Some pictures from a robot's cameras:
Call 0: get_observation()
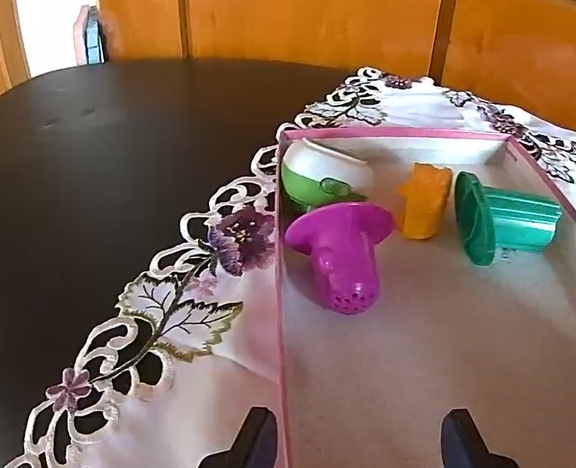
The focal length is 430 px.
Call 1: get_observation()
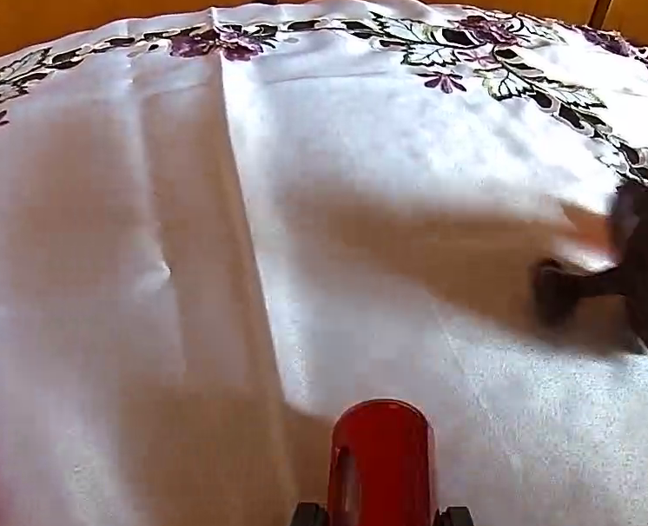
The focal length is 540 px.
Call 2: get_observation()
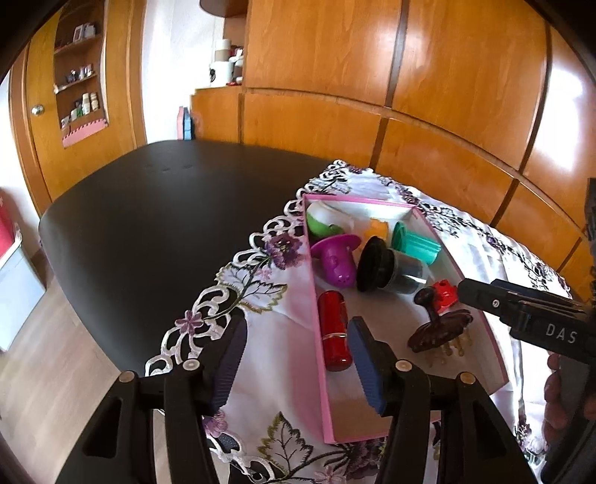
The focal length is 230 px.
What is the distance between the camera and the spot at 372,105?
16.5 inches

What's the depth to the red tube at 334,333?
6.8 inches

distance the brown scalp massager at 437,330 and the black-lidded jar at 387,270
2.9 inches

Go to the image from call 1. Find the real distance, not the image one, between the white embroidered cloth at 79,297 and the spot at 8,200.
3.1 inches

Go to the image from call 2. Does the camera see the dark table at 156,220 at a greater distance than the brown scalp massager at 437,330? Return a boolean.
true

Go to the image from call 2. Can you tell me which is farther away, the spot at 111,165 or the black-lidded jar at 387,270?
the spot at 111,165

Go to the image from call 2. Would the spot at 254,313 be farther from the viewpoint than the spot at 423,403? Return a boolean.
true

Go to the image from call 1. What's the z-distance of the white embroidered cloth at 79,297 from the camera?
6.5 inches

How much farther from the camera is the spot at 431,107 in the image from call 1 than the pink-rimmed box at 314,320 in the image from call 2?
4.1 inches

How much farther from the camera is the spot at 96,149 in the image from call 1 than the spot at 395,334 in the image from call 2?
1.2 inches

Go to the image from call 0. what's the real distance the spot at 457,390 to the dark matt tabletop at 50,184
14.7 inches

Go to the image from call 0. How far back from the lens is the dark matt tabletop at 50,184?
13.9 inches

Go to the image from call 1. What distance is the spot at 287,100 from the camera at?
10.6 inches

